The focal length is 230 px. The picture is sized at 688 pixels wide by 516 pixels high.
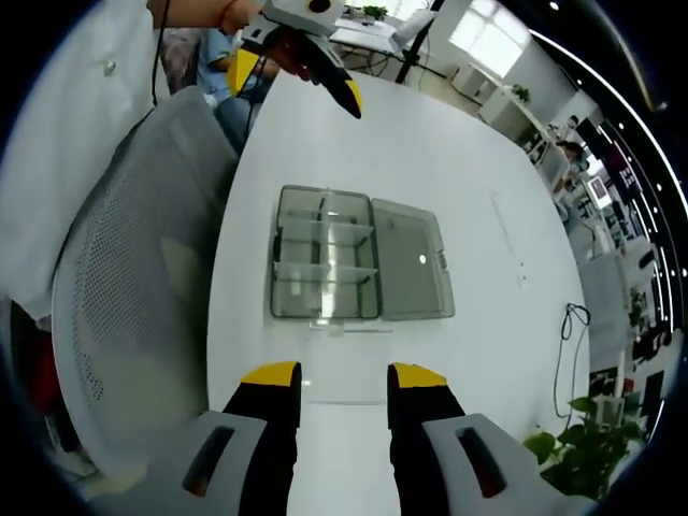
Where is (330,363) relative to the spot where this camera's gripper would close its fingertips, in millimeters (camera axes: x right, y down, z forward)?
(-20, 55, 120)

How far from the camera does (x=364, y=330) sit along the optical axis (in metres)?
0.271

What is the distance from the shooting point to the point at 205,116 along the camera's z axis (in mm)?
224

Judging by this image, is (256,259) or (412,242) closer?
(256,259)

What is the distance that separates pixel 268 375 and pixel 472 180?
58.0 centimetres

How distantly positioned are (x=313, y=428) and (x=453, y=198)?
46.2 centimetres

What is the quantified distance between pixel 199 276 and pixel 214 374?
0.417ft

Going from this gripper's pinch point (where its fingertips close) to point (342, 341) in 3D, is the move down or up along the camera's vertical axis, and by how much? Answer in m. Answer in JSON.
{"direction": "down", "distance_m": 0.031}

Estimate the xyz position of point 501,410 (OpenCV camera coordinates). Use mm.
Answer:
(283, 265, 271)

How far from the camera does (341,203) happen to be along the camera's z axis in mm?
300

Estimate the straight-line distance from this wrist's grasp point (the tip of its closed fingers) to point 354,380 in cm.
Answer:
14.2

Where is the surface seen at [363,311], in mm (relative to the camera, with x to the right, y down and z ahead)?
(23, 58, 268)

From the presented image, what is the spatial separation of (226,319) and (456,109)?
3.285ft

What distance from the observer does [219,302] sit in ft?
0.774

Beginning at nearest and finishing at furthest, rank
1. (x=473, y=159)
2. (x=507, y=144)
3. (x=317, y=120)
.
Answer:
(x=317, y=120)
(x=473, y=159)
(x=507, y=144)

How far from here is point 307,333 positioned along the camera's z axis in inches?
9.92

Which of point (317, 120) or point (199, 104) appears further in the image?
point (317, 120)

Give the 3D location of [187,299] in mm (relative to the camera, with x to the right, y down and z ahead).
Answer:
(-191, 44, 227)

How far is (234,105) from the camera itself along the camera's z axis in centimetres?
68.8

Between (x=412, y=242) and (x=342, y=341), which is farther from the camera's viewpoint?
(x=412, y=242)

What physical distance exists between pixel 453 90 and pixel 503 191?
4265 millimetres

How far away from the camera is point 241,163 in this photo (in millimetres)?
314

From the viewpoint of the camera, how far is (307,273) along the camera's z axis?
25.7 centimetres

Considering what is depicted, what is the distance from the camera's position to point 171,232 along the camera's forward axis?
0.707 feet

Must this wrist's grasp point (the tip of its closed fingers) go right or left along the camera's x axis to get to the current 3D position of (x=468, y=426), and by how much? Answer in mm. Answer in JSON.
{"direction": "right", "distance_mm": 35}

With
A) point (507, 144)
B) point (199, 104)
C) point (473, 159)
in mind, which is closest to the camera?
point (199, 104)

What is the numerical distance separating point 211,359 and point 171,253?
0.133 metres
